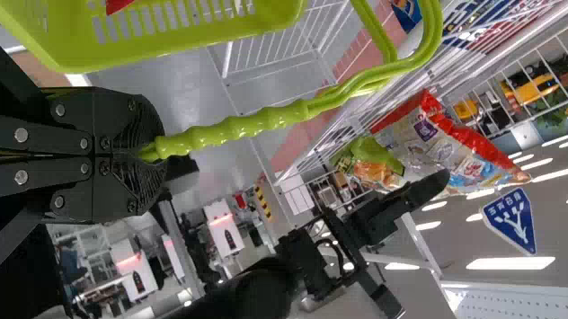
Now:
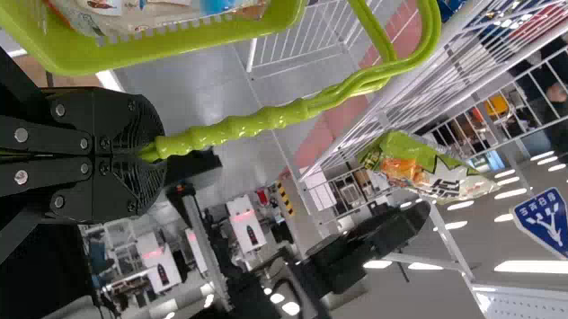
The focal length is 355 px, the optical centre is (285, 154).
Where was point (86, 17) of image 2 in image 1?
moved
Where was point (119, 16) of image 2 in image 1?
moved
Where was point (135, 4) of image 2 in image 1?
moved
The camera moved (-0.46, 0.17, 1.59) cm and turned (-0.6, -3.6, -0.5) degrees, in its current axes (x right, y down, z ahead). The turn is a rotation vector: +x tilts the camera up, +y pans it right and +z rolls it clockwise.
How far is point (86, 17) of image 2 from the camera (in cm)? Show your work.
In image 1: it moved, so can't triangulate
Estimated depth ≈ 27.2 cm
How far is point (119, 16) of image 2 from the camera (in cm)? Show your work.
In image 1: it moved, so can't triangulate
Estimated depth ≈ 27.7 cm
